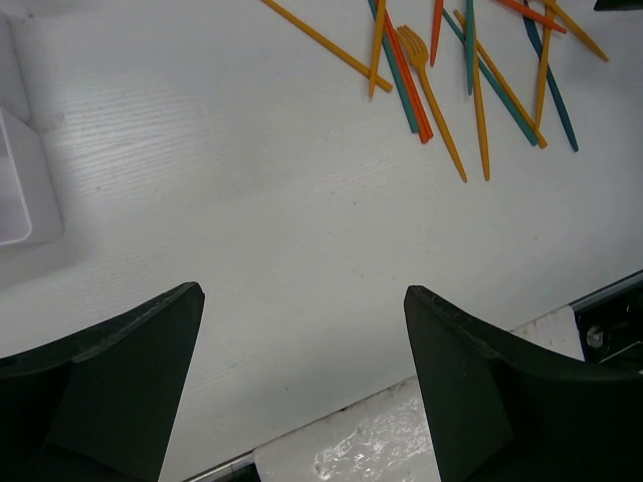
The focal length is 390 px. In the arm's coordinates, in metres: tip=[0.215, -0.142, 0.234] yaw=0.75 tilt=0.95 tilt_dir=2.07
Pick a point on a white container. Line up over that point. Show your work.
White container: pixel (30, 215)
Where the gripper would land: (234, 271)
Offset right in the picture ≈ -0.140 m
Offset up in the picture ≈ 0.040 m
Picture right, in the arm's axes = (cos(yaw), sin(yaw)) = (cos(0.75), sin(0.75)) = (0.732, 0.682)
Picture up, in the arm's axes = (-sin(yaw), cos(yaw)) = (-0.682, 0.732)
Move = offset right * picture right + offset up * picture up = -0.140 * (0.732, 0.682) + 0.040 * (-0.682, 0.732) = (-0.130, -0.066) m
New position = tip + move = (0.215, -0.142) + (-0.130, -0.066) = (0.085, -0.208) m
Distance to move = sqrt((-0.130)^2 + (-0.066)^2) = 0.146 m
Lined up already (within 0.02 m)? 0.146 >= 0.02, so no
